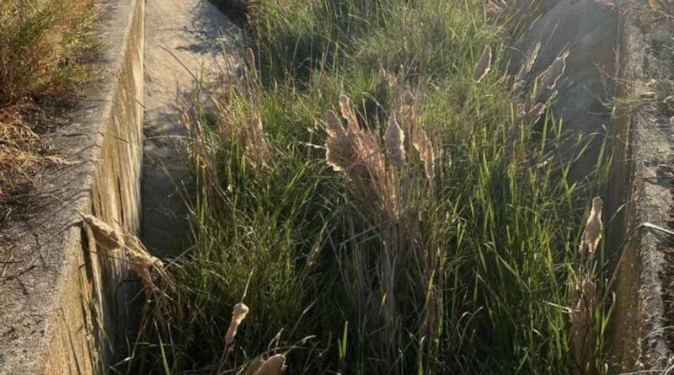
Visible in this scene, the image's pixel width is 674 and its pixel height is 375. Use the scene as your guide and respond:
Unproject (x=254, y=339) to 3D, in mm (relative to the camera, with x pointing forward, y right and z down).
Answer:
(2697, -253, 463)

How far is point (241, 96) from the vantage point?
3.73 m

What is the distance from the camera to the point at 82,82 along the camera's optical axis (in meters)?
3.23

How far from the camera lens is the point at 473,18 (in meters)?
4.58

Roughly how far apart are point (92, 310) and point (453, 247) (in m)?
1.21

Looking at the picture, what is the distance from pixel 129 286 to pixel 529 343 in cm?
140

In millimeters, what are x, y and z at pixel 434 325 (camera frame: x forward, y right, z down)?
(2438, 268, 381)

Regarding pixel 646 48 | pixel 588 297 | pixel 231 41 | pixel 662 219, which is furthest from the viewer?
pixel 231 41

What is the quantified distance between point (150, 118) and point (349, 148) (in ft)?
7.21

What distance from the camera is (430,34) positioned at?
4.46 metres

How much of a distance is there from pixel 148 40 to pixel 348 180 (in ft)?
8.84

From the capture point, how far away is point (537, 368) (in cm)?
233

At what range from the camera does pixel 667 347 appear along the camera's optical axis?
6.42ft

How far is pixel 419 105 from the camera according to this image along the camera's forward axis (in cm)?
341

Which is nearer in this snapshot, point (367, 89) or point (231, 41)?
point (367, 89)

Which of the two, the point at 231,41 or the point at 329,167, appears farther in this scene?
the point at 231,41

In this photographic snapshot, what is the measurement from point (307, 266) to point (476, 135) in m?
1.17

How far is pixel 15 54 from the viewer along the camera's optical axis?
2986 mm

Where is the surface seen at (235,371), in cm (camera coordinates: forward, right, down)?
(242, -28, 50)

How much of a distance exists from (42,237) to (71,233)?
76 millimetres

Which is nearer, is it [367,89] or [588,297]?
[588,297]

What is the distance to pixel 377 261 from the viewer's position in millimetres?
2605

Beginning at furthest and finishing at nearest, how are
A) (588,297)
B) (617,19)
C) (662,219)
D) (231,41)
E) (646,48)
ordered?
(231,41) → (617,19) → (646,48) → (662,219) → (588,297)
